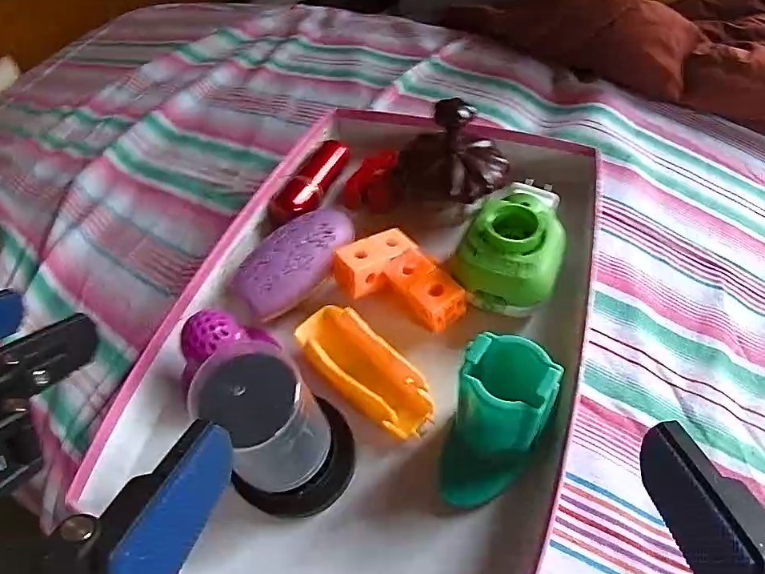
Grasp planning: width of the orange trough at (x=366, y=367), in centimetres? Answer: 3.2 centimetres wide.
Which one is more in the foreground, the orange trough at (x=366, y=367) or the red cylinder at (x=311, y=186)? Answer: The orange trough is nearer.
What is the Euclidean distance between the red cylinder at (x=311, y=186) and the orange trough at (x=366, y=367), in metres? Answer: Looks like 0.127 metres.
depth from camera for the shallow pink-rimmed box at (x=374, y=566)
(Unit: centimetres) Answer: Its depth is about 16.9 centimetres.
